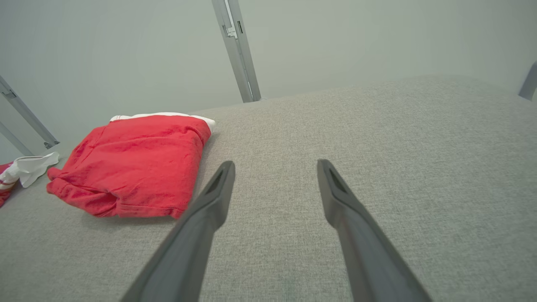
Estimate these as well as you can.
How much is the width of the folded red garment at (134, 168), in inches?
~6.6 in.

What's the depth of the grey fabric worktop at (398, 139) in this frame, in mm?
~253 mm.

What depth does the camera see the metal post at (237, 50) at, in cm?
~69.1 cm.

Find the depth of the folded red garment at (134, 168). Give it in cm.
~22.6 cm.

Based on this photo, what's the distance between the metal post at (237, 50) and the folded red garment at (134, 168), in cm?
~58.7 cm.

